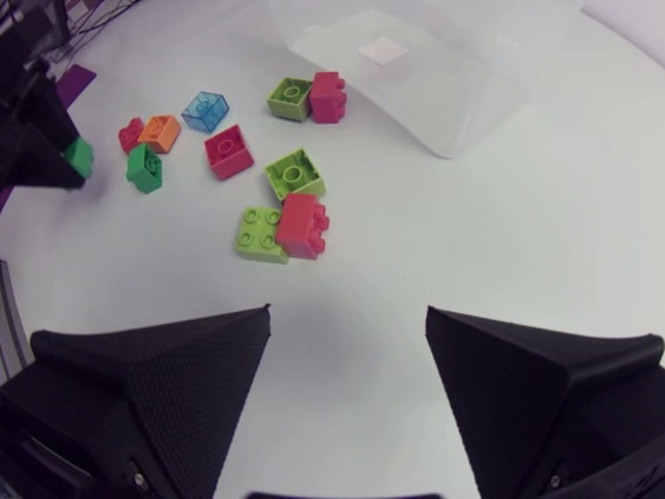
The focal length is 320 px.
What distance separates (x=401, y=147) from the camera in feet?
0.744

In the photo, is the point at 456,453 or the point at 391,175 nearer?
the point at 456,453

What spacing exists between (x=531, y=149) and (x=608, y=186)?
0.272 feet

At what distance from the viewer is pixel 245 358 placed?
93 millimetres

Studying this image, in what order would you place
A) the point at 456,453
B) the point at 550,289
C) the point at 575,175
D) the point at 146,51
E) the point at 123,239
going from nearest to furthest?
the point at 456,453 < the point at 550,289 < the point at 575,175 < the point at 123,239 < the point at 146,51

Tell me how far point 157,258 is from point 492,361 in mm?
240

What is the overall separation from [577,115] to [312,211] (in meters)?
0.272

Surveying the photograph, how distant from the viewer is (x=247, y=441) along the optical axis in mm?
170

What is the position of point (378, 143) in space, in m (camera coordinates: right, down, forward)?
(0.035, -0.081, 0.231)

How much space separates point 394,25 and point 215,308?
214 millimetres

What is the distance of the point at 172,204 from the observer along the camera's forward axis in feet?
0.789

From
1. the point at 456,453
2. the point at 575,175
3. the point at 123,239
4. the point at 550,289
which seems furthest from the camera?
the point at 123,239

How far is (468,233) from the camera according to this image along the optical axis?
196mm

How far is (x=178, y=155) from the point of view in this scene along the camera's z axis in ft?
0.852

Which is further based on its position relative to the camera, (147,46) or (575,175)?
(147,46)

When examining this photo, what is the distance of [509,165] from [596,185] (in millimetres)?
87

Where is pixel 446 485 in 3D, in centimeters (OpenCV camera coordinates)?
(6.6, 14.6, 14.3)

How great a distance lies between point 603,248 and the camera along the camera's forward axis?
17.4 centimetres

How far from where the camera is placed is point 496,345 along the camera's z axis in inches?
2.54

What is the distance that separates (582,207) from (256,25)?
1.379 feet

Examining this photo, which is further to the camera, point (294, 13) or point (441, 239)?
point (294, 13)

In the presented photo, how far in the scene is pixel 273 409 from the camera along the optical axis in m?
0.176

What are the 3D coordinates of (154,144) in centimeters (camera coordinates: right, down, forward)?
(-16.8, -9.5, 24.9)
